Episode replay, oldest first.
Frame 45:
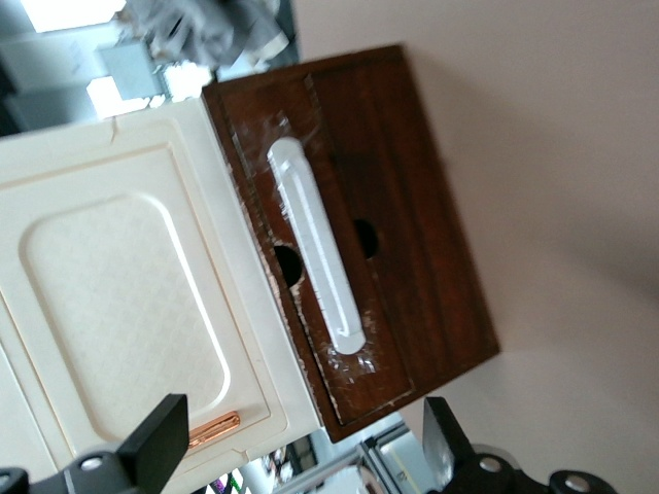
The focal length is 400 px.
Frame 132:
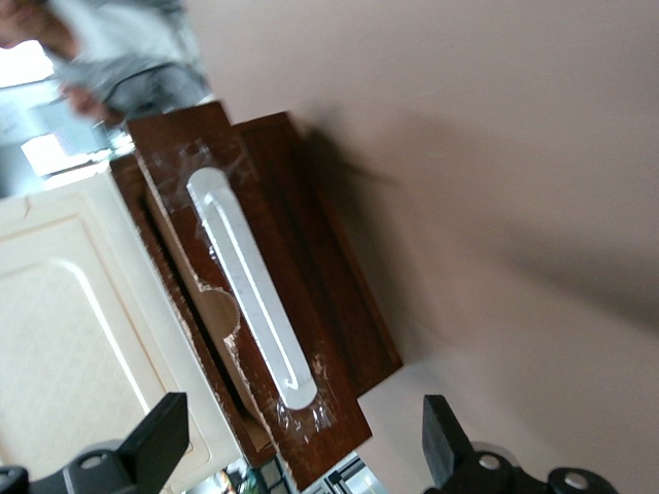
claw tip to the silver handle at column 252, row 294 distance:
17cm
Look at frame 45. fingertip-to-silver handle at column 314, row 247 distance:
21cm
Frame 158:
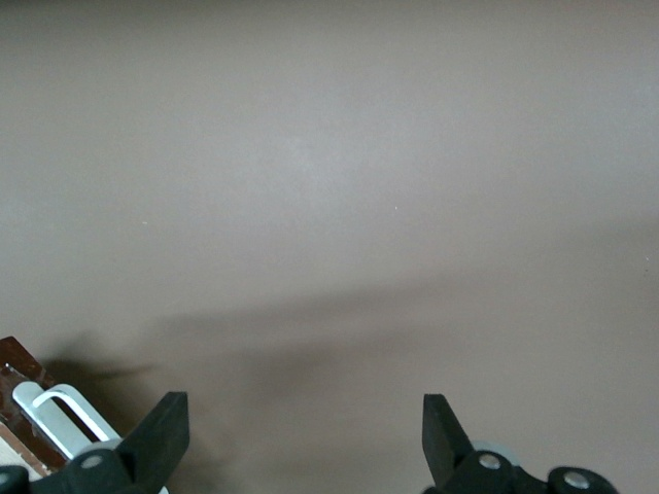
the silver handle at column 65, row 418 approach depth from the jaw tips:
21cm
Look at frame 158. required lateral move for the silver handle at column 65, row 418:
left
